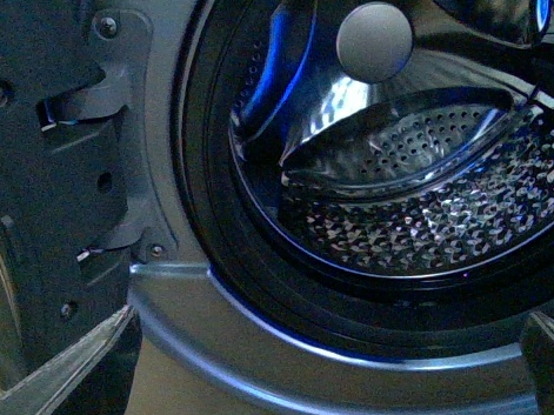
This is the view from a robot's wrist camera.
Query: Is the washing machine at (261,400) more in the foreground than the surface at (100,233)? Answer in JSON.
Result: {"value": false}
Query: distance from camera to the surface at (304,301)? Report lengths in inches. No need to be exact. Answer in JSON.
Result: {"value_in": 15}
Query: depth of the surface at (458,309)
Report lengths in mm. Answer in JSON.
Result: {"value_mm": 430}
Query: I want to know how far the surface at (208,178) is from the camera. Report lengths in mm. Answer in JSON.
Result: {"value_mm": 308}
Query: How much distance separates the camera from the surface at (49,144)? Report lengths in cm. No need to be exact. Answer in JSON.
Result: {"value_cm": 23}
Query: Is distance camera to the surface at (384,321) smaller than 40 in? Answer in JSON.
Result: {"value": true}
